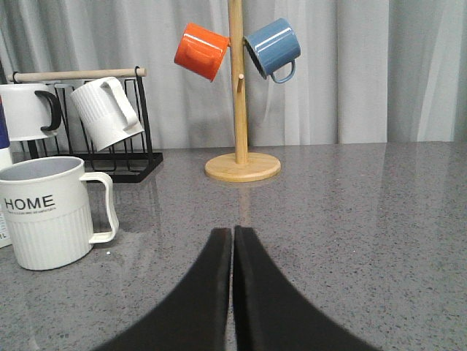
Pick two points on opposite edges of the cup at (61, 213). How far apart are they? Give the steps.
Actual span ≈ 12.1 cm
Edge pixels: (47, 157), (73, 261)
Apparent span = √((73 − 47)² + (261 − 157)²) = 107 px
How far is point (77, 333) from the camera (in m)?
0.271
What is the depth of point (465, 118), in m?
0.723
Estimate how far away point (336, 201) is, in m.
0.486
